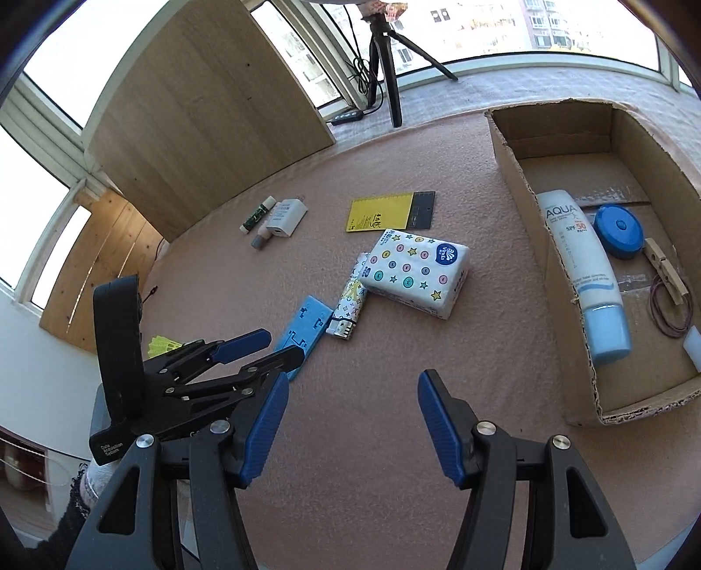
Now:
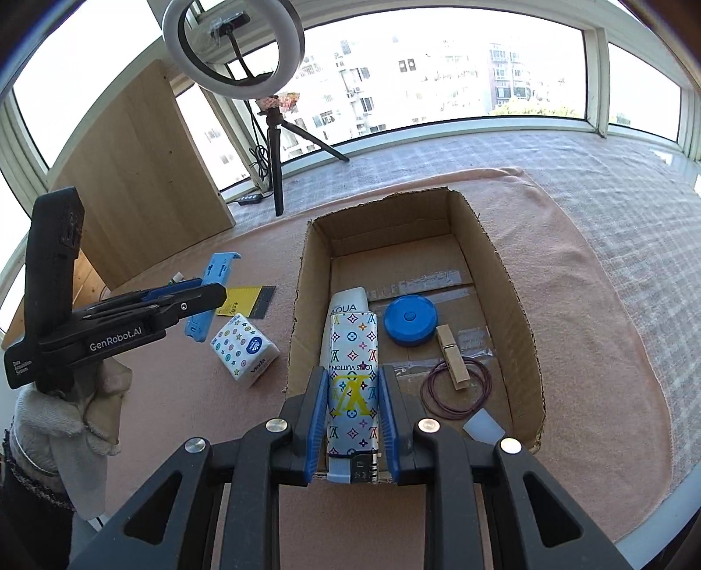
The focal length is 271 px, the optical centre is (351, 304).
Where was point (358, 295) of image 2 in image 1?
[566, 197]
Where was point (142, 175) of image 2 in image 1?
[209, 97]
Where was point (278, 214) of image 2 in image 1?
[397, 125]
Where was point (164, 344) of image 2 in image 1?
[263, 281]
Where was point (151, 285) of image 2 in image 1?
[226, 225]
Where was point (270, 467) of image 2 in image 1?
on the gripper
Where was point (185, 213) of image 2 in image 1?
[271, 133]
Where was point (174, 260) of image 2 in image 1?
[254, 191]
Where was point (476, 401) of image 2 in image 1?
[686, 319]
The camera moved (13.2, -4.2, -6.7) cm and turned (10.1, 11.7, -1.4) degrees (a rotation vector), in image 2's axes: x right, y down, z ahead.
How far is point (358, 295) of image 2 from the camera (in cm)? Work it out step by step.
In image 1: (566, 197)
Lens distortion: too large to triangulate
Estimated depth: about 26.3 cm
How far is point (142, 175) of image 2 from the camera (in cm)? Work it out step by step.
In image 1: (209, 97)
Lens distortion: too large to triangulate
Estimated depth: about 39.1 cm
